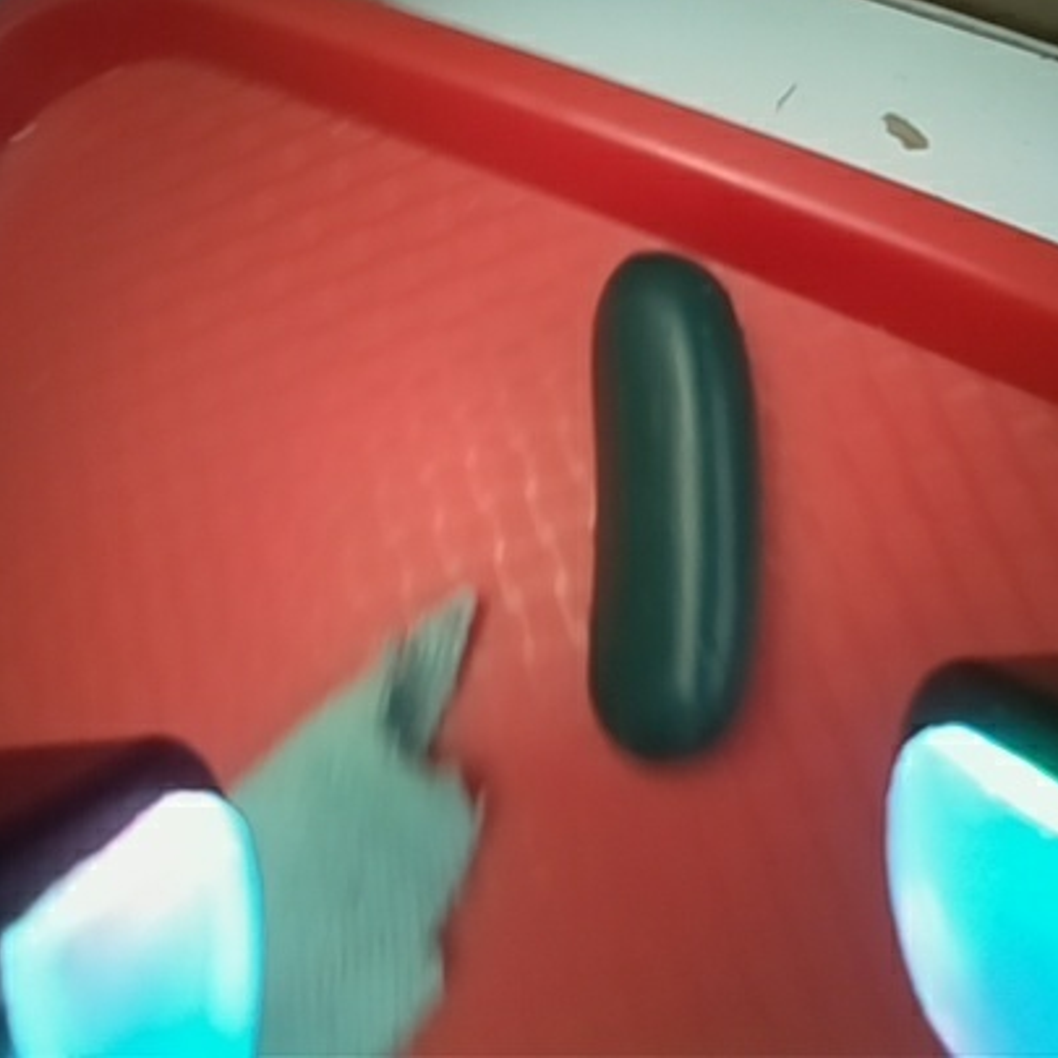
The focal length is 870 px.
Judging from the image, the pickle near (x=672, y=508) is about 75mm long.
